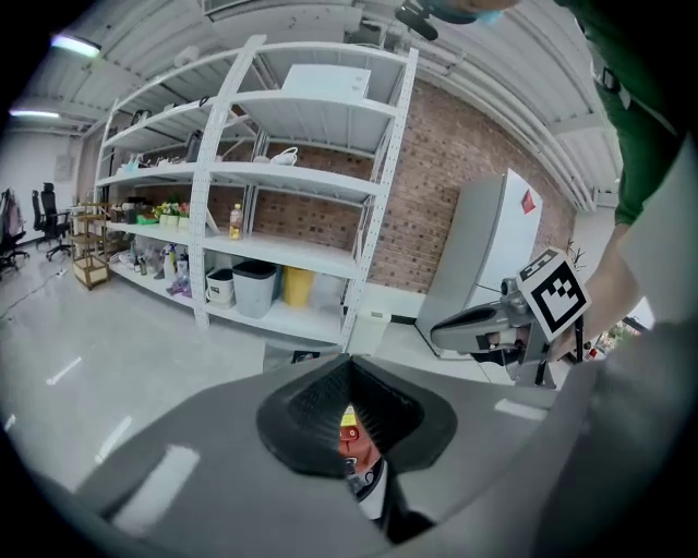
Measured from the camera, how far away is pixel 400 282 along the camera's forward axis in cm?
156.0

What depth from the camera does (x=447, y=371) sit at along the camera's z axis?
1049mm

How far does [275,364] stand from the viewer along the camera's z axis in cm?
48.0

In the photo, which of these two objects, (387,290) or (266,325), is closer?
(266,325)

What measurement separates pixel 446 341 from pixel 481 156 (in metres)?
2.064

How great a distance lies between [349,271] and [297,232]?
795 millimetres

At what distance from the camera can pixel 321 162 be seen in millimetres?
1190

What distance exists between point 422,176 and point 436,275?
0.916 metres

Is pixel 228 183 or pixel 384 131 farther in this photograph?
pixel 228 183

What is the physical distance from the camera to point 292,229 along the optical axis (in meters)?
1.359

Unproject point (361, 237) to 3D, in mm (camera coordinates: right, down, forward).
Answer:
(107, -317, 1273)

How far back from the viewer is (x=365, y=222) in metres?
1.369

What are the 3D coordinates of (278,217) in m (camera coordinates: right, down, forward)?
(-0.599, -0.518, 1.319)

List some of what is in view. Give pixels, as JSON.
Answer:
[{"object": "vacuum", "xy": [351, 437]}]

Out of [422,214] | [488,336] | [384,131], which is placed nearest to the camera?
[488,336]

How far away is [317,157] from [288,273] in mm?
981

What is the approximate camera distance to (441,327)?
20.5 cm

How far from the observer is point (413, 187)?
129.3cm
